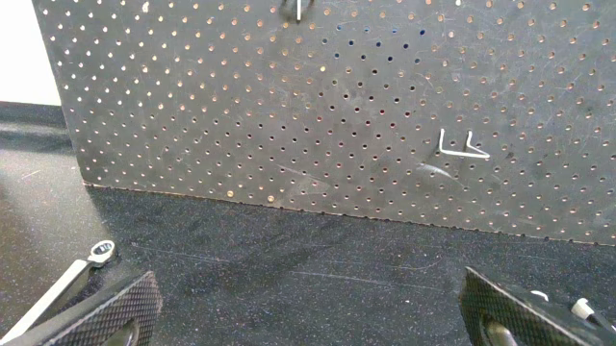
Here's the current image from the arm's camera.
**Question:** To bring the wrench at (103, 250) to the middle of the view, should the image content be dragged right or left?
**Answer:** right

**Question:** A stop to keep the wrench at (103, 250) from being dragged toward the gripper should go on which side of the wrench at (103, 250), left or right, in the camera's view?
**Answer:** right

